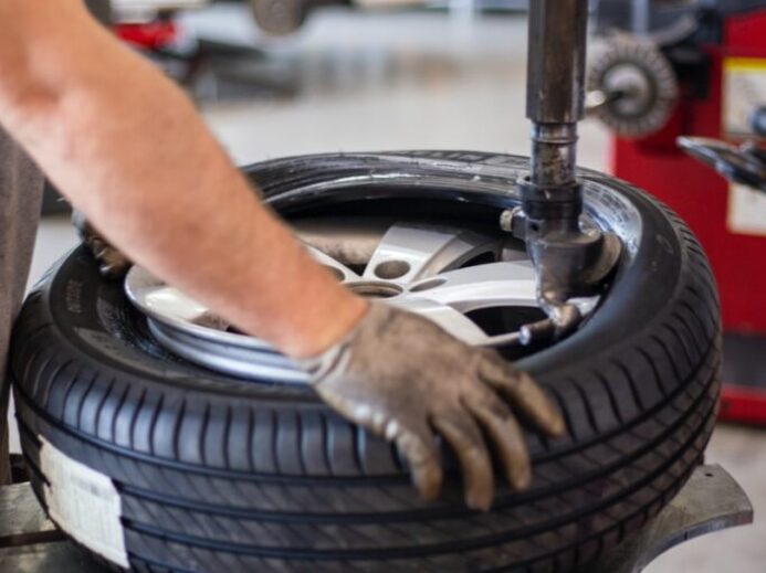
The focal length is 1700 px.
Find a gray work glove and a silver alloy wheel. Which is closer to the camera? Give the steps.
Gray work glove: pixel (433, 398), depth ≈ 128.7 cm
Silver alloy wheel: pixel (367, 272), depth ≈ 177.0 cm
Depths: 128.7 < 177.0
Closer to the camera: gray work glove
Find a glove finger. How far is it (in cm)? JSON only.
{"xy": [469, 456], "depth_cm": 127.7}
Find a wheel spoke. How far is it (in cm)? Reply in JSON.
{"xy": [425, 252], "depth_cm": 177.4}
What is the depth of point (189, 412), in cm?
135.7
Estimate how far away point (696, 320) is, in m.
1.48
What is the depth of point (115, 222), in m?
1.25
